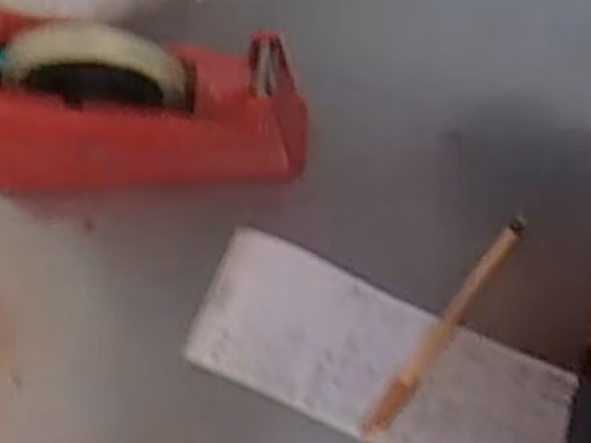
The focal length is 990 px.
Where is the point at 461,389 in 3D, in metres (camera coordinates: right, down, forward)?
(0.090, 0.091, 0.536)

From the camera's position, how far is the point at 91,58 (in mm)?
499

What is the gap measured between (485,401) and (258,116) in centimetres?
19.7

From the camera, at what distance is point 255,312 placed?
540 millimetres

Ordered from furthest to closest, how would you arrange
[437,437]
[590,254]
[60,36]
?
[590,254], [437,437], [60,36]

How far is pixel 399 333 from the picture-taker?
0.556m

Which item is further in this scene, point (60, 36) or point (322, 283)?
point (322, 283)

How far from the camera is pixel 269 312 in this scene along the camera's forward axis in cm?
54.2

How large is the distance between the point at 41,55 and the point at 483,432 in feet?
1.001

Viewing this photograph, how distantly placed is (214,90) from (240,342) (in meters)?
0.136

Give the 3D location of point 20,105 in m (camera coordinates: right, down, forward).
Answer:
(-0.143, -0.060, 0.517)

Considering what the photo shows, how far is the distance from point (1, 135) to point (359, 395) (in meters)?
0.241

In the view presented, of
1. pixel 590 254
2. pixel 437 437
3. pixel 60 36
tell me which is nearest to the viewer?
pixel 60 36

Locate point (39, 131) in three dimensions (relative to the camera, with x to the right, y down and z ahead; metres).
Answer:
(-0.137, -0.048, 0.531)

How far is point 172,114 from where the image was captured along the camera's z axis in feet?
1.750

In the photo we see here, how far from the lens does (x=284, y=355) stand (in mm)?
540

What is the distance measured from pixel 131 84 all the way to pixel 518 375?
0.262 metres

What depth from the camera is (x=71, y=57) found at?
49.7 cm

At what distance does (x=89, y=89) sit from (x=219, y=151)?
0.275ft

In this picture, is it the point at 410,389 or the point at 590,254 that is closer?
the point at 410,389

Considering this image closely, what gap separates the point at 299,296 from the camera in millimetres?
548

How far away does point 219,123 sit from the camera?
53.9 centimetres

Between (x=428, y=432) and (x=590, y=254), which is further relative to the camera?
(x=590, y=254)
